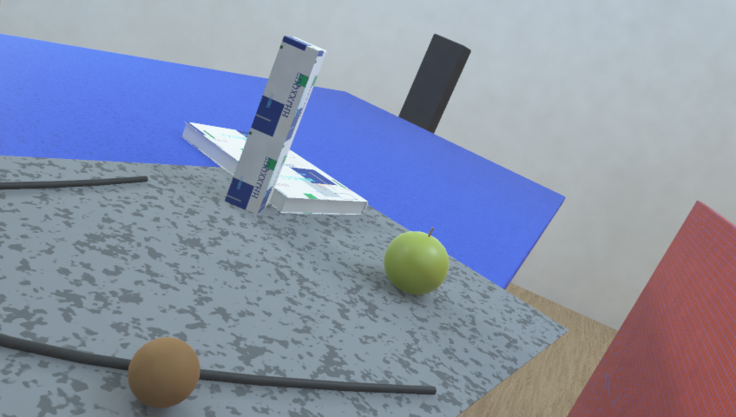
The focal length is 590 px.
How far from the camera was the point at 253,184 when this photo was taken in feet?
2.07

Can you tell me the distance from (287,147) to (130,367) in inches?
14.78

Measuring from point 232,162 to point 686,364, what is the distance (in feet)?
2.94

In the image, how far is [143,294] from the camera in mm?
412

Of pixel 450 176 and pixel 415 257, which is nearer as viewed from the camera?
pixel 415 257

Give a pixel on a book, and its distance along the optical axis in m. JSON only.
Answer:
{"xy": [293, 181], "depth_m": 0.739}

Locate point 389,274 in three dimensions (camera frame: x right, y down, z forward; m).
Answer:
(0.022, 0.067, 0.595)

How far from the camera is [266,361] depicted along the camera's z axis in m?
0.40

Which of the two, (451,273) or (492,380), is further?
(451,273)

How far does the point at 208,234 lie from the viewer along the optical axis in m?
0.54

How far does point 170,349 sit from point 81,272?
140mm

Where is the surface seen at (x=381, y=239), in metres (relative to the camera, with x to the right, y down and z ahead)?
(0.017, 0.039, 0.735)

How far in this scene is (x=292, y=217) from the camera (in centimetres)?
67.7

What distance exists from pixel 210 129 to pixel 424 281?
39.7cm

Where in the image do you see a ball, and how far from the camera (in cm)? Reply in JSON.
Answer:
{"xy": [163, 372], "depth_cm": 30.1}

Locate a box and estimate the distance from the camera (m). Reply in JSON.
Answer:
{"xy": [275, 123], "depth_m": 0.612}

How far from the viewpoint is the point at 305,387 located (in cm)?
38.3

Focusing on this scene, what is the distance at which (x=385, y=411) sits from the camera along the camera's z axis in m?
0.40

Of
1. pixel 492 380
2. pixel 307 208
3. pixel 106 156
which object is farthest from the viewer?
pixel 307 208

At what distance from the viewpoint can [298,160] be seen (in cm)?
84.4
